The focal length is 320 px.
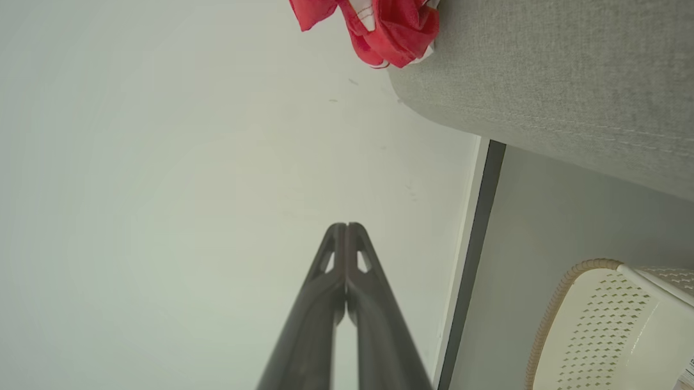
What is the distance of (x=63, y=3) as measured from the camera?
0.496 m

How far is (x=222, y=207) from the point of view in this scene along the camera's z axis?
64.7cm

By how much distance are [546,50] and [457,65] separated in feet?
0.317

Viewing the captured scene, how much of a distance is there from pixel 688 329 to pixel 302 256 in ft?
2.125

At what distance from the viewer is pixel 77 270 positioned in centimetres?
64.3

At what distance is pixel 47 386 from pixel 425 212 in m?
1.047

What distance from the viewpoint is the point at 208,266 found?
68.8 centimetres

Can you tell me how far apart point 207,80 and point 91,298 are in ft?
1.797

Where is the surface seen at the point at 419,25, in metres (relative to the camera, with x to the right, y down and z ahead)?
(0.050, -0.117, 0.223)

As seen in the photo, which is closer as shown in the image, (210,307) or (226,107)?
(226,107)

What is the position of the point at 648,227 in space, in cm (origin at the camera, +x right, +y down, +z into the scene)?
(41.1, 4.3, 39.1)

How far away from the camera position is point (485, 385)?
724 millimetres

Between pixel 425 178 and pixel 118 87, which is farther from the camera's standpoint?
pixel 425 178

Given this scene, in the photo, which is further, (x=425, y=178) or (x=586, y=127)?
(x=425, y=178)

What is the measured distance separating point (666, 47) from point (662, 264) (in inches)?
16.79

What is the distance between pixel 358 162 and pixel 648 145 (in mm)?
531

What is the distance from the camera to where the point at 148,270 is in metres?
0.668

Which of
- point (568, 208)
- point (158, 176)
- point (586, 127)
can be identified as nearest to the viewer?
point (586, 127)

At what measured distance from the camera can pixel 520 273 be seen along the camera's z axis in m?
0.630

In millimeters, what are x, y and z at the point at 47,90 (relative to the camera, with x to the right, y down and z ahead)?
(-505, -177, 531)

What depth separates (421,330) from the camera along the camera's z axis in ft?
2.726

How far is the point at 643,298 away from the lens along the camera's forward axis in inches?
14.29

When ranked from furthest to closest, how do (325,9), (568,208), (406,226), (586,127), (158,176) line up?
(406,226) → (158,176) → (568,208) → (325,9) → (586,127)
